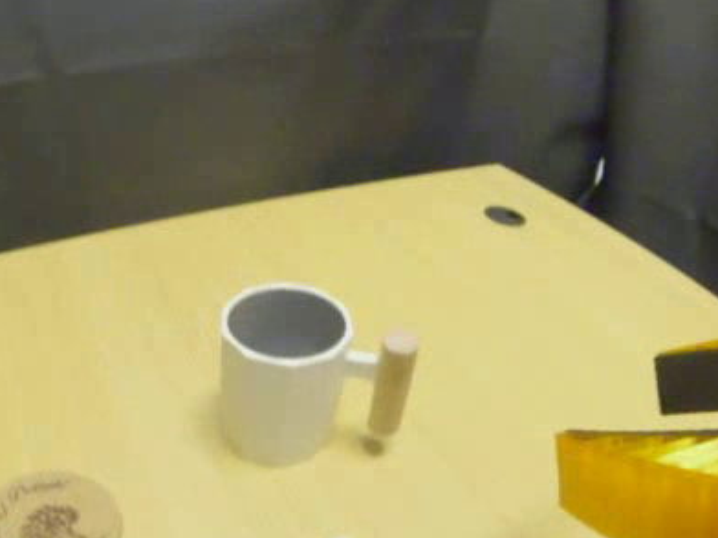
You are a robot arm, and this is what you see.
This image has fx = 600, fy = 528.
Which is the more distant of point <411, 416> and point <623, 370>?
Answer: point <623, 370>
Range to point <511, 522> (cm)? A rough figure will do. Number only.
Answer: 33
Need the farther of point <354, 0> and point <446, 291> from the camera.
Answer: point <354, 0>
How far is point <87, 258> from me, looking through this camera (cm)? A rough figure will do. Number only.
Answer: 56
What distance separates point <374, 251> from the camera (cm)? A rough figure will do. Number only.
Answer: 64
